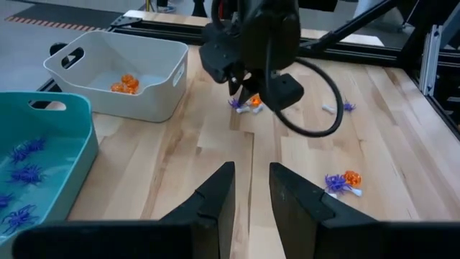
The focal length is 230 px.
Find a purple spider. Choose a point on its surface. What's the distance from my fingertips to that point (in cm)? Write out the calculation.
Where the fingertips would meet: pixel (253, 172), depth ≈ 11.0 cm
Purple spider: pixel (338, 185), depth ≈ 32.0 cm
Forward = object depth − fingertip depth = 32.0 − 11.0 = 21.0 cm
Right of the fingertips ≈ 13.6 cm
Down from the fingertips ≈ 5.6 cm
Distance = √(forward² + right² + down²) = √(21.0² + 13.6² + 5.6²) = 25.6 cm
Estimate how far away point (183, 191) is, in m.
0.305
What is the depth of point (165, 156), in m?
0.341
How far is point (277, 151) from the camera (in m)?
0.362
